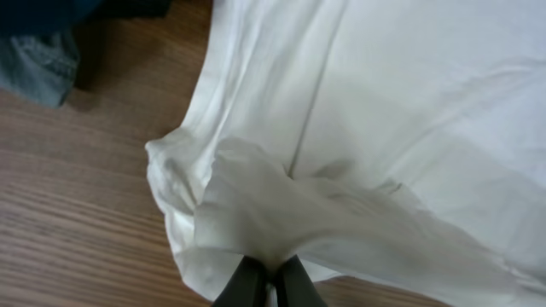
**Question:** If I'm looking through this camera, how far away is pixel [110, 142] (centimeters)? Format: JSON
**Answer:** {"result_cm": 19.6}

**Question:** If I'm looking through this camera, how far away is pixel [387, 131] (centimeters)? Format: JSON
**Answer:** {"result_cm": 23.5}

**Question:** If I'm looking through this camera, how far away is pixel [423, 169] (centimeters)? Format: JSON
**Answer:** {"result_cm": 24.1}

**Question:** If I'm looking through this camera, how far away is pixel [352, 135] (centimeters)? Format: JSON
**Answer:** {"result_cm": 22.9}

